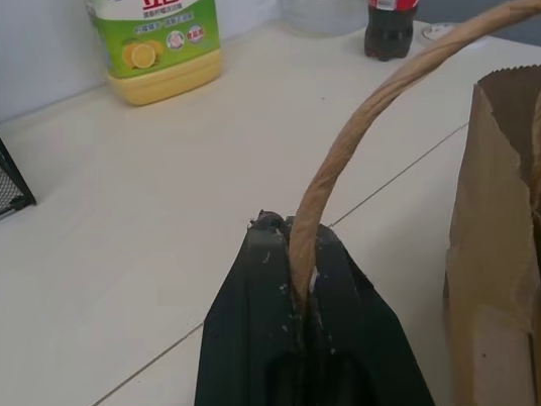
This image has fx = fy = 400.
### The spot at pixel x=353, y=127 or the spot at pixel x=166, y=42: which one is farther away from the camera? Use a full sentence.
Checking the spot at pixel x=353, y=127 against the spot at pixel x=166, y=42, the farther from the camera turns out to be the spot at pixel x=166, y=42.

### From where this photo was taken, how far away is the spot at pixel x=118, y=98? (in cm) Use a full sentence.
The picture puts the spot at pixel x=118, y=98 at a depth of 48.6 centimeters.

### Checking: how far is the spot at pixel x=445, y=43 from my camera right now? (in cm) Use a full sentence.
The spot at pixel x=445, y=43 lies at roughly 6.4 centimeters from the camera.

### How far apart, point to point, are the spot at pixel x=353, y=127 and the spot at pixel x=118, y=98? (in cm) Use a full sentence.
The distance separating the spot at pixel x=353, y=127 and the spot at pixel x=118, y=98 is roughly 48.0 centimeters.

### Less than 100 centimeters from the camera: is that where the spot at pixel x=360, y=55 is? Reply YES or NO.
YES

